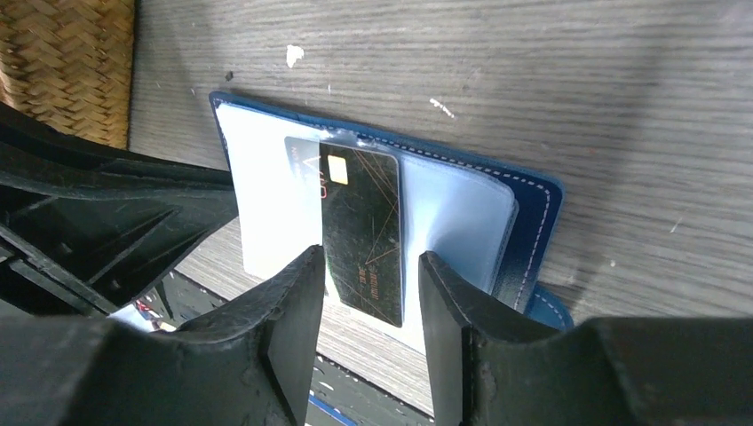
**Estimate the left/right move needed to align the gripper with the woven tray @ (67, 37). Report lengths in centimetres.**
About 14.1 cm to the left.

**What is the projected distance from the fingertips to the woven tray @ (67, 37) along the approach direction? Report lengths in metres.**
Still 0.091 m.

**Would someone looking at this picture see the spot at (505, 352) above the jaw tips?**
No.

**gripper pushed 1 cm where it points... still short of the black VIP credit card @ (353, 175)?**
yes

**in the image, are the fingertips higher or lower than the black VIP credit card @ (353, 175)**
The fingertips are lower in the image.

